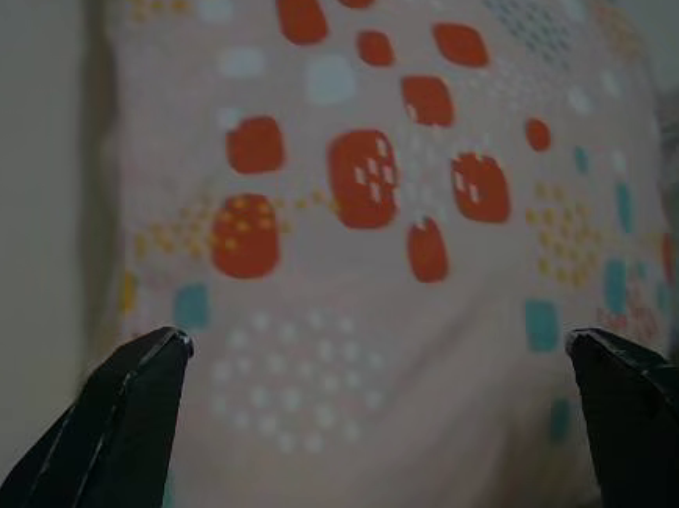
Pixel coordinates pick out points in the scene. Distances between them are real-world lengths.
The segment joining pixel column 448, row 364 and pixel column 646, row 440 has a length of 195 millimeters.
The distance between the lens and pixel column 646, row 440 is 86 millimeters.
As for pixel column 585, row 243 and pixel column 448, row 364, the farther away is pixel column 585, row 243.
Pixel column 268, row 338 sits 253 millimeters from the camera.
